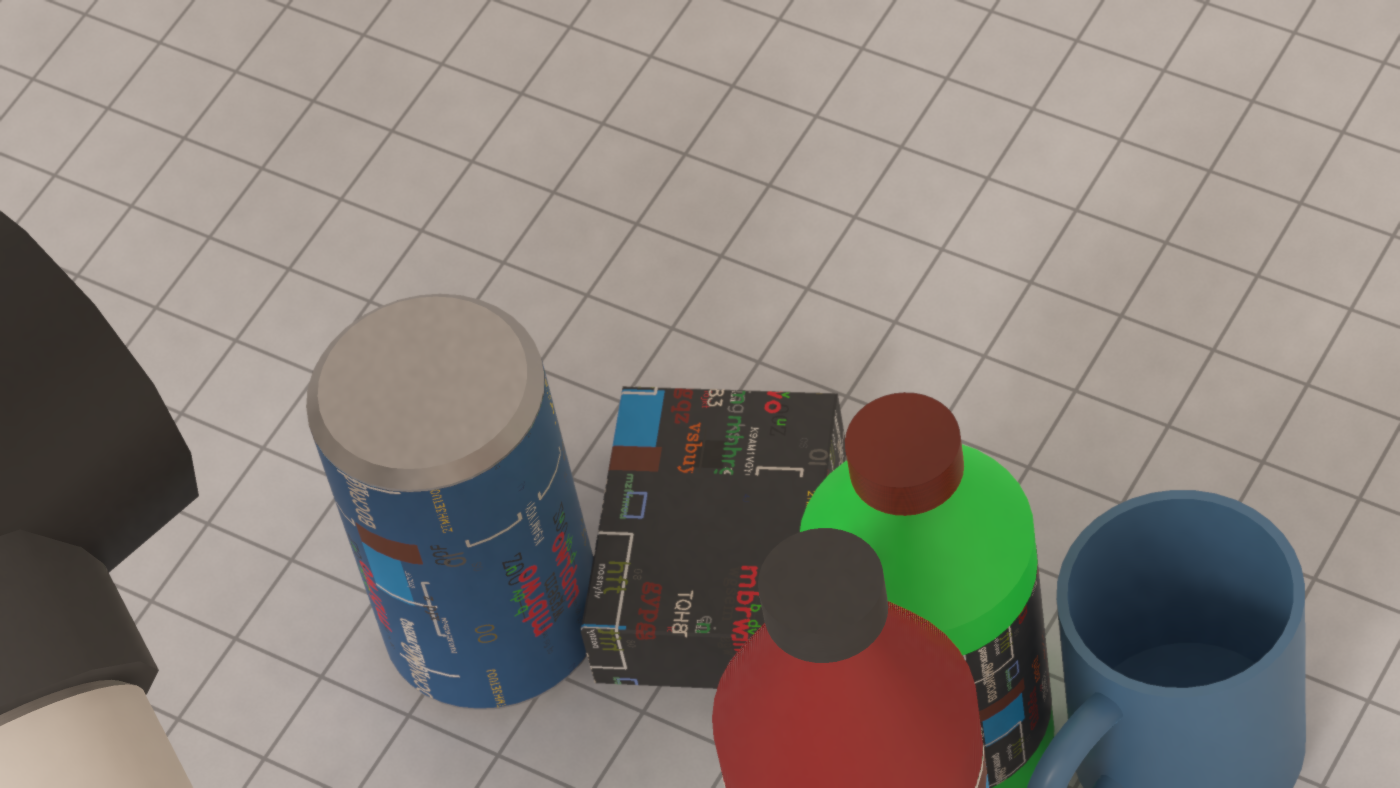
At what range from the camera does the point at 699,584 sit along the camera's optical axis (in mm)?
1172

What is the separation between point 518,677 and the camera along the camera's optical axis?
1.176m

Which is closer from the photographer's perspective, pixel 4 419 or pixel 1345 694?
pixel 4 419

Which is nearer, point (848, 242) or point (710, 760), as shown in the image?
point (710, 760)

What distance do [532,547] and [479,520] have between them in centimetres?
2.8

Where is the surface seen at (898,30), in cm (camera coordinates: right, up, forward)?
(6.5, 11.8, 132.5)

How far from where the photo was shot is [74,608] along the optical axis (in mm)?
918

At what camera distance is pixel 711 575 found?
1173 millimetres

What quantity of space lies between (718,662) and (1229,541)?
15.4cm

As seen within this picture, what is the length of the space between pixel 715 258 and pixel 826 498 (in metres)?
0.211

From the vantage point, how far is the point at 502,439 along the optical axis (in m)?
1.098

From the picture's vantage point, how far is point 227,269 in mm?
1301

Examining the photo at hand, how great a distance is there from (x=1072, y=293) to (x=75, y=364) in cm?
42.1

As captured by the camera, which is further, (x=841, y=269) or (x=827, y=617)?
(x=841, y=269)

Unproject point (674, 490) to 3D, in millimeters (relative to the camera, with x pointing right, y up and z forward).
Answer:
(-7, -28, 1192)

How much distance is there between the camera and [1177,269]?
125.4cm

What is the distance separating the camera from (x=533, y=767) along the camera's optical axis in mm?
1178
